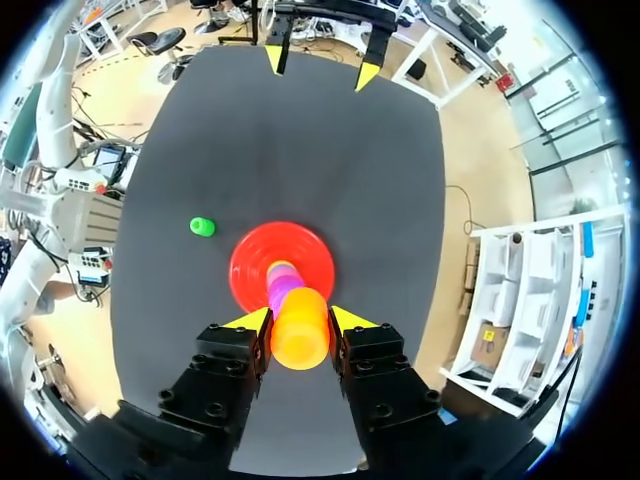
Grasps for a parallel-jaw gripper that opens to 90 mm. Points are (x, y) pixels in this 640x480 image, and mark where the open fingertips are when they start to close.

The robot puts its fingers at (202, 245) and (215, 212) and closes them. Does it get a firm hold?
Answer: Yes

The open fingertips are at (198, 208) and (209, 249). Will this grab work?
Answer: Yes

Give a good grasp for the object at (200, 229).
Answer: [[201, 241], [209, 214]]

